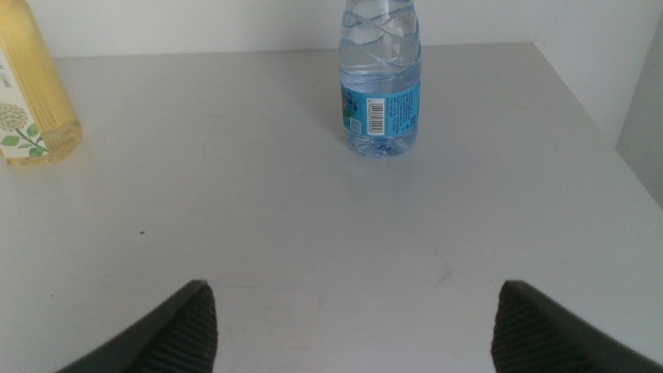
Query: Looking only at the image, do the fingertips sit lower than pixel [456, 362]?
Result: No.
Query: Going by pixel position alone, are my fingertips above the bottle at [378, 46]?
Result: No.
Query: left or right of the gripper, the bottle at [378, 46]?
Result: Right.
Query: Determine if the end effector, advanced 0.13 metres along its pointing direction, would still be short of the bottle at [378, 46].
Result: Yes.
